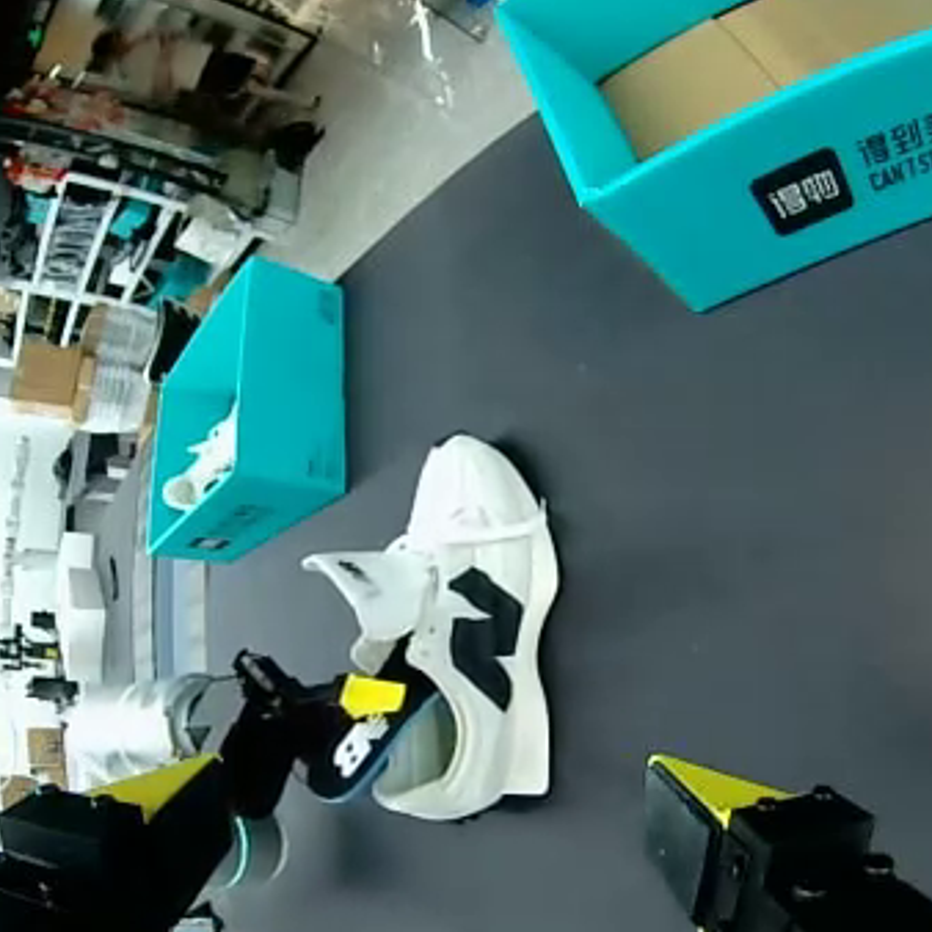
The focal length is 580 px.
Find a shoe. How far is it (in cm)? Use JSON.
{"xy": [459, 594], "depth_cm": 39.5}
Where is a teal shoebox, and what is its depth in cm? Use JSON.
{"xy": [263, 359], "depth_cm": 60.4}
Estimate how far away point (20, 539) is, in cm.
355.2
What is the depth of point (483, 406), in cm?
49.6
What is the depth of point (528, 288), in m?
0.466
